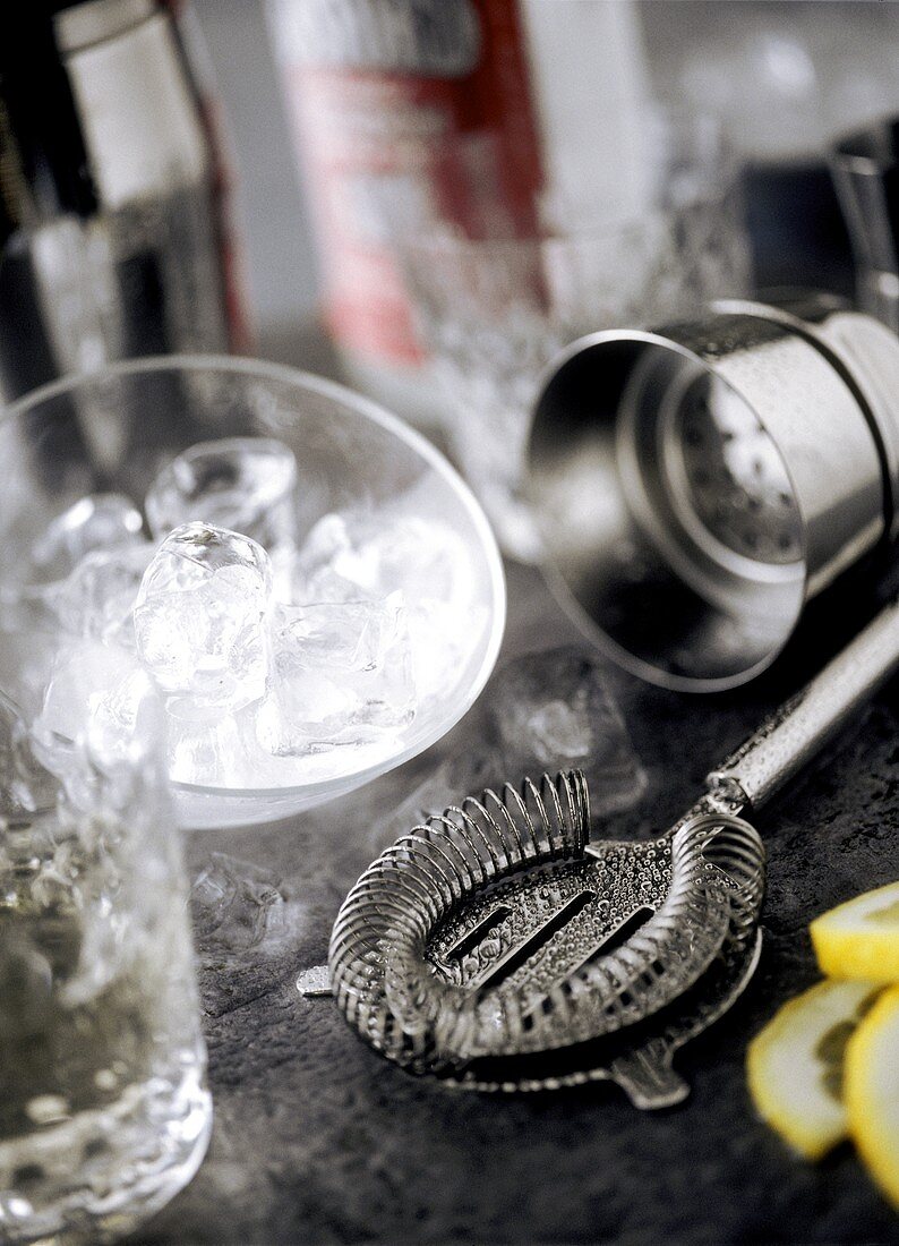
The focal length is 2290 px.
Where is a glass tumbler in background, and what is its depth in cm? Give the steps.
Location: (570, 300)
Opposite edges: (450, 424), (726, 151)
Apparent size = √((726 − 450)² + (424 − 151)²) = 388 px
Actual size ≈ 9.8 cm
Depth = focal length × actual size ÷ apparent size = 2290 × 9.8 ÷ 388 = 57.8 cm
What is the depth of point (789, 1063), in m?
0.420
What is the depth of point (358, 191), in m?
0.663
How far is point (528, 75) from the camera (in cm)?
60.8
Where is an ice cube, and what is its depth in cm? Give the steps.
Location: (204, 621)
Opposite edges: (204, 715), (207, 526)
Apparent size = √((207 − 204)² + (715 − 526)²) = 189 px
Actual size ≈ 3.9 cm
Depth = focal length × actual size ÷ apparent size = 2290 × 3.9 ÷ 189 = 47.3 cm
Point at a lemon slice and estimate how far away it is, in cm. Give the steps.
Location: (807, 1064)
Opposite edges: (788, 1143), (827, 982)
Apparent size = √((827 − 788)² + (1143 − 982)²) = 166 px
Actual size ≈ 3.0 cm
Depth = focal length × actual size ÷ apparent size = 2290 × 3.0 ÷ 166 = 41.4 cm
